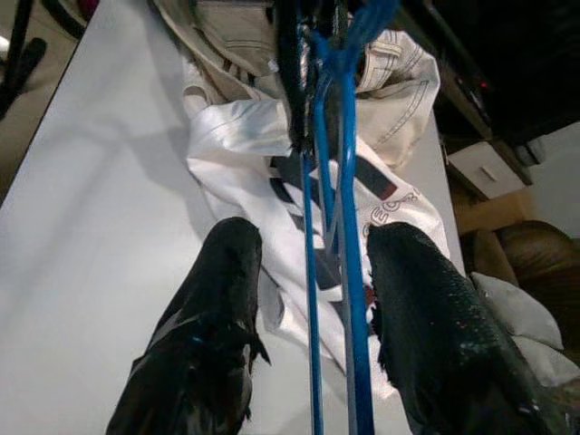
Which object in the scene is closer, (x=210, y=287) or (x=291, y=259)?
(x=210, y=287)

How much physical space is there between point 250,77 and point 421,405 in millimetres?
389

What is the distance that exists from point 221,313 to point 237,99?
335 mm

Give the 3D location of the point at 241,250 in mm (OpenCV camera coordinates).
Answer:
(-10, 9, 85)

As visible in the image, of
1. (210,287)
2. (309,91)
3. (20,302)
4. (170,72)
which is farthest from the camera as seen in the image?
(170,72)

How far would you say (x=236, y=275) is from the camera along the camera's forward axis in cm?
7.6

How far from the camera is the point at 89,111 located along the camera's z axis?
0.967 feet

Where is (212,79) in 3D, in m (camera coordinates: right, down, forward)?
(-0.076, -0.136, 0.378)

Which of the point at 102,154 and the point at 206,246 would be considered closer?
the point at 206,246

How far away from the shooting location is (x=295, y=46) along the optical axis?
0.143 m

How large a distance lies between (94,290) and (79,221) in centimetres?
5.0

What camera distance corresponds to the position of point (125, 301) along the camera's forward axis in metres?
0.260

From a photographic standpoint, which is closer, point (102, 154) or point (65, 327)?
point (65, 327)

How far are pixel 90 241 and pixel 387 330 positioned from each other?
0.240 m

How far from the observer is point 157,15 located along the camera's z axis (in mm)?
379

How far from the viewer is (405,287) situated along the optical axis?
7.3 centimetres

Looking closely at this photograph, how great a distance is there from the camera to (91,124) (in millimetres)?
292

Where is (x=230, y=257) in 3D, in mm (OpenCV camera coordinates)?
(-12, 10, 80)

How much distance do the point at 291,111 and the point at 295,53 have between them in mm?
23

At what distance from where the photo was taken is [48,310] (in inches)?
9.02

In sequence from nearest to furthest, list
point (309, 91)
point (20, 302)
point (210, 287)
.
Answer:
1. point (210, 287)
2. point (309, 91)
3. point (20, 302)

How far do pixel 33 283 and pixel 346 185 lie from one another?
0.744 ft

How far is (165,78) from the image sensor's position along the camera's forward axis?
1.167ft
